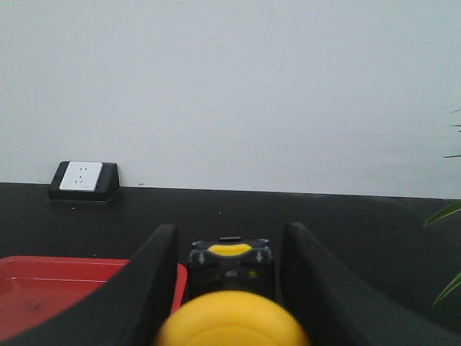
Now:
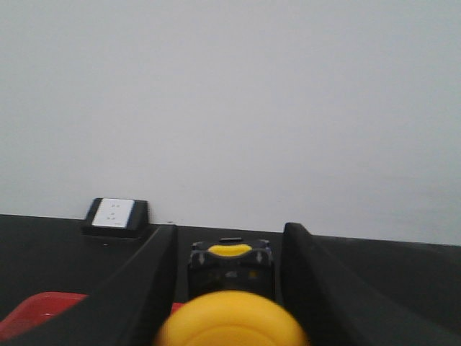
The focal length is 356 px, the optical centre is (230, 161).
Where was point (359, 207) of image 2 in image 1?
[328, 164]
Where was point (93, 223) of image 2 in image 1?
[60, 187]
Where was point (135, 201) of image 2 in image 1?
[104, 164]
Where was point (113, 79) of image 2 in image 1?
[72, 34]
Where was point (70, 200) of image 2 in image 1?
[34, 164]
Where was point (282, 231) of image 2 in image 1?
[253, 189]
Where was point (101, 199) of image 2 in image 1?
[67, 162]
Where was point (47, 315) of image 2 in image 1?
[13, 279]
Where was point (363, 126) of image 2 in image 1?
[332, 83]
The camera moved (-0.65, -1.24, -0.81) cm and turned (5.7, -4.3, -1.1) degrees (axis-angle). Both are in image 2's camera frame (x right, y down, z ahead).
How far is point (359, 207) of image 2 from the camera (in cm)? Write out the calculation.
Match in image 1: (328, 164)
Lens distortion: small
Corrected for the turn = (328, 164) rotated by (-5.7, 4.3, 1.1) degrees = (358, 202)
Parallax in y = 202 - 207 = -5 px, too small to triangulate
Depth by eye ≈ 90.4 cm
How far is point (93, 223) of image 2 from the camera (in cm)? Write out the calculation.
Match in image 1: (60, 187)
Lens distortion: small
Corrected for the turn = (60, 187) rotated by (-5.7, 4.3, 1.1) degrees = (89, 219)
Parallax in x = 89 - 93 = -4 px, too small to triangulate
Depth by eye ≈ 91.1 cm
